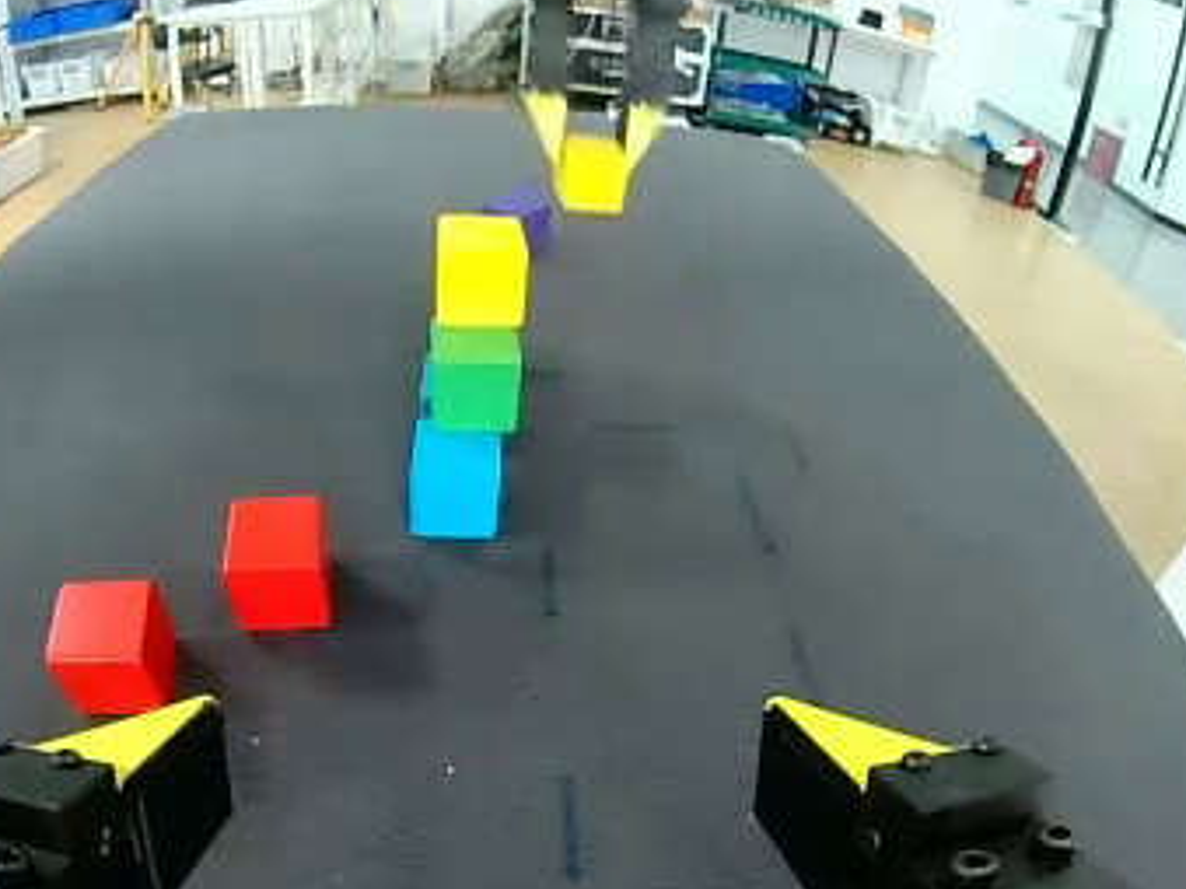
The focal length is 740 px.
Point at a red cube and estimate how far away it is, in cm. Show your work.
Location: (274, 537)
Opposite edges: (273, 497), (279, 626)
Apparent size = √((279 - 273)² + (626 - 497)²) = 129 px
Physical size ≈ 4.0 cm
Distance from the camera = focal length · physical size / apparent size = 740 · 4.0 / 129 = 22.9 cm
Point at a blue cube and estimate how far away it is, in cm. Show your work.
Location: (453, 460)
Opposite edges: (456, 432), (456, 537)
Apparent size = 537 - 432 = 105 px
Physical size ≈ 3.6 cm
Distance from the camera = focal length · physical size / apparent size = 740 · 3.6 / 105 = 25.4 cm
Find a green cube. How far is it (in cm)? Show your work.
Location: (477, 362)
Opposite edges: (475, 330), (475, 428)
Apparent size = 428 - 330 = 98 px
Physical size ≈ 3.3 cm
Distance from the camera = focal length · physical size / apparent size = 740 · 3.3 / 98 = 24.9 cm
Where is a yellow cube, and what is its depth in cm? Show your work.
Location: (477, 246)
Opposite edges: (440, 269), (530, 273)
Apparent size = √((530 - 440)² + (273 - 269)²) = 90 px
Physical size ≈ 3.0 cm
Distance from the camera = focal length · physical size / apparent size = 740 · 3.0 / 90 = 24.7 cm
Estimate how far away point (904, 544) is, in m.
0.27
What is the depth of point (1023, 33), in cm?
334.3
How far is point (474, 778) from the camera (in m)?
0.19
